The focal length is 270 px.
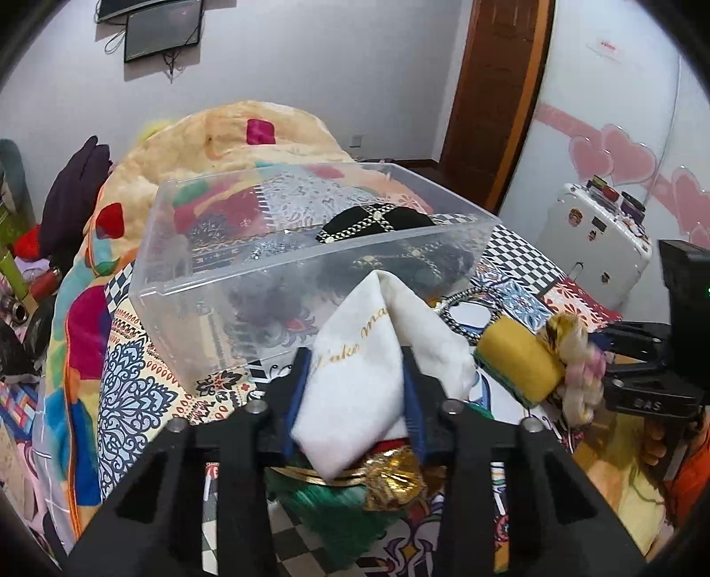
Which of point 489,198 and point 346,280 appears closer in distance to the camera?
point 346,280

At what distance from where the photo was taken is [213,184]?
21.2cm

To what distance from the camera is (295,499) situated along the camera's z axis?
0.074 m

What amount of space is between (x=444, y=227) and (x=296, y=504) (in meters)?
0.172

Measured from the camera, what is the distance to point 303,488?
7.4cm

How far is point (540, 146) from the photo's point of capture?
929mm

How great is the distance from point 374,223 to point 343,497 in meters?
0.201

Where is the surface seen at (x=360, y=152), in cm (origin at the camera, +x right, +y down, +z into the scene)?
(3.0, -97.7, 182.0)

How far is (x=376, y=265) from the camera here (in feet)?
0.509

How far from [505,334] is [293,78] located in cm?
166.0

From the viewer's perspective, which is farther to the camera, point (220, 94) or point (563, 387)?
point (220, 94)

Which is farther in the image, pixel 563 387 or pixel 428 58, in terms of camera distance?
pixel 428 58

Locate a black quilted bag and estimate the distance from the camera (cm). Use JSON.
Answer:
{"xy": [378, 224], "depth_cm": 22.6}

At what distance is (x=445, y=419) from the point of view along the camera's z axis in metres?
0.071

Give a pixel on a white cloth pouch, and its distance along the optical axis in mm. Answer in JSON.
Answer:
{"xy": [378, 349], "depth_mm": 104}

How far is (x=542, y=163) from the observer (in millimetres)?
954

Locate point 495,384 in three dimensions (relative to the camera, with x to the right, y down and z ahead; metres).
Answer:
(0.097, 0.068, 0.164)

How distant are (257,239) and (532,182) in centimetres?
130.4

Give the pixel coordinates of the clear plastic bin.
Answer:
(248, 262)

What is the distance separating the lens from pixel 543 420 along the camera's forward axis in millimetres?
139
